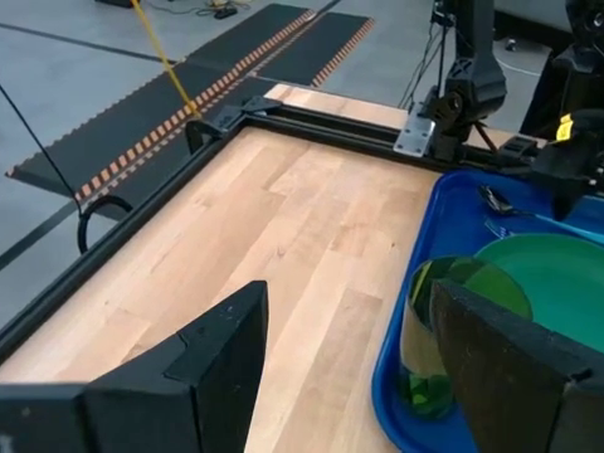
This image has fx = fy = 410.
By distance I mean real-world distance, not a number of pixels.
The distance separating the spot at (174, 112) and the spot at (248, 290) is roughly 256 centimetres.
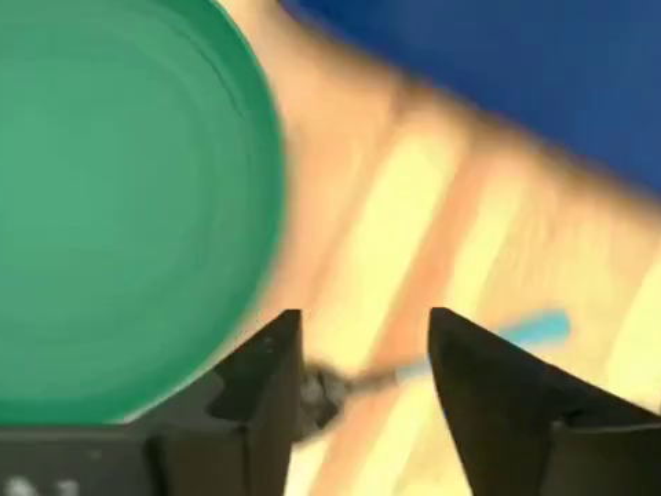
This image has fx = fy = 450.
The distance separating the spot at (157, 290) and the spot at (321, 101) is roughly 14 centimetres.
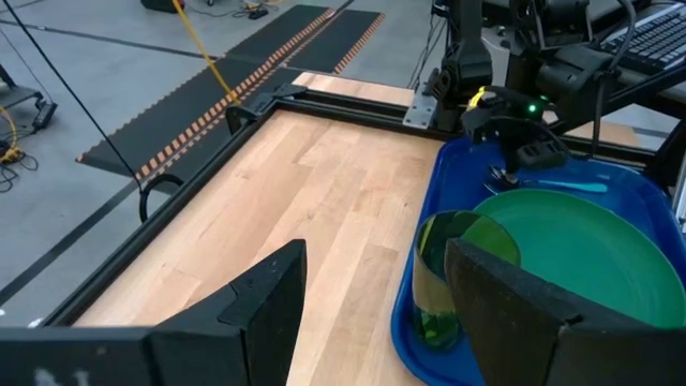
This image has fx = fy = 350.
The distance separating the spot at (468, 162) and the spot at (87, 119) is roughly 260 centimetres.
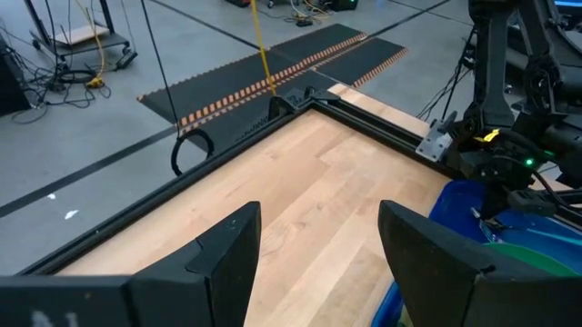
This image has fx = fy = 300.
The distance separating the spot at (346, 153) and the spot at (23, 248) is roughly 148 centimetres.
